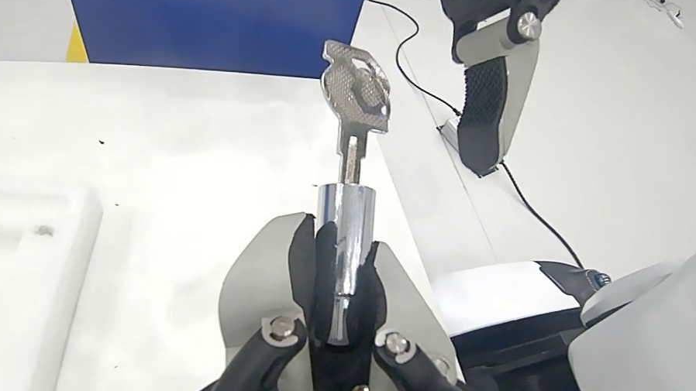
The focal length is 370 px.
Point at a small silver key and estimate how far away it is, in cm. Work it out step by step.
Position in the image: (353, 82)
Opposite edges: (335, 113), (389, 103)
Apparent size = sqrt((389 - 335)**2 + (113 - 103)**2) = 55 px
Actual size ~ 1.9 cm
Depth = focal length * actual size / apparent size = 370 * 1.9 / 55 = 12.8 cm
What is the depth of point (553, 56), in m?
2.320
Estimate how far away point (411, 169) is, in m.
1.466
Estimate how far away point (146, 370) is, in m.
0.324
